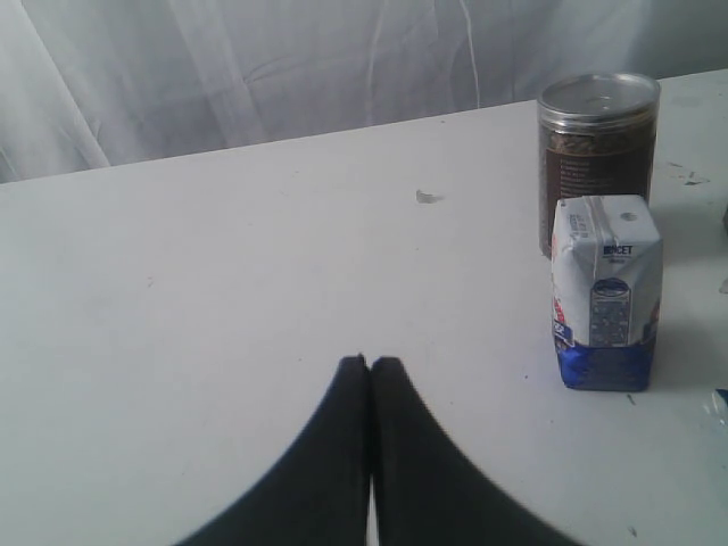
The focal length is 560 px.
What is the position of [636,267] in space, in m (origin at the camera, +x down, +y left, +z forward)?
(0.010, -0.130, 0.268)

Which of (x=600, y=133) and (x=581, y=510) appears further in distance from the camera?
(x=600, y=133)

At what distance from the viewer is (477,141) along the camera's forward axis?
0.625m

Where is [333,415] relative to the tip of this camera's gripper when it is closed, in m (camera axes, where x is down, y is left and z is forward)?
(-0.005, 0.006, -0.030)

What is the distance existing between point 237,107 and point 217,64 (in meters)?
0.064

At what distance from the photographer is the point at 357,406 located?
0.304 feet

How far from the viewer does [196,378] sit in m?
0.386

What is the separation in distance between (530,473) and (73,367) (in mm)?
329

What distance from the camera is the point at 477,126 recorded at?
661mm

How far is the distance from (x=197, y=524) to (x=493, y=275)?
0.254 m

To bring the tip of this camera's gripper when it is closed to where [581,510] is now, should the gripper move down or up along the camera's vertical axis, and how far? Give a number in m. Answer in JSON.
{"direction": "down", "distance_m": 0.091}

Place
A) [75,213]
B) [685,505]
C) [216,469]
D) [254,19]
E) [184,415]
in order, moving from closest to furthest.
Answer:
[685,505] → [216,469] → [184,415] → [75,213] → [254,19]

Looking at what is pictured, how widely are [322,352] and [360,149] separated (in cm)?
34.2

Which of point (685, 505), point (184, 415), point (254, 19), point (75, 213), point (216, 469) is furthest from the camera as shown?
point (254, 19)

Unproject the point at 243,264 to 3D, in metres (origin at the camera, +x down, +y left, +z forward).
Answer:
(0.015, 0.107, 0.499)

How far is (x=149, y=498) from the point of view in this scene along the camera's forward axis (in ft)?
1.023

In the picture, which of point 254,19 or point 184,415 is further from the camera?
point 254,19

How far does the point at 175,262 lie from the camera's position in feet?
1.723

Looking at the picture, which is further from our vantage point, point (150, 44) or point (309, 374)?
point (150, 44)

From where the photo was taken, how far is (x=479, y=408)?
0.322 metres

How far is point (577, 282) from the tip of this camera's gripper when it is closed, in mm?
192

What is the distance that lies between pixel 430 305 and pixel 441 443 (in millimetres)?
323

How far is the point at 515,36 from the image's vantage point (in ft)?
2.458

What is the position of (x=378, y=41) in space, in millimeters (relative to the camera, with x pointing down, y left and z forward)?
(-278, -20, 759)

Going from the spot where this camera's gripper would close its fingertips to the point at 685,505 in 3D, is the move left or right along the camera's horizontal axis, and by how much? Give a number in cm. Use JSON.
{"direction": "right", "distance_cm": 14.4}

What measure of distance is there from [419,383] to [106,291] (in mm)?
309

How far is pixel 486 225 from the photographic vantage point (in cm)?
47.9
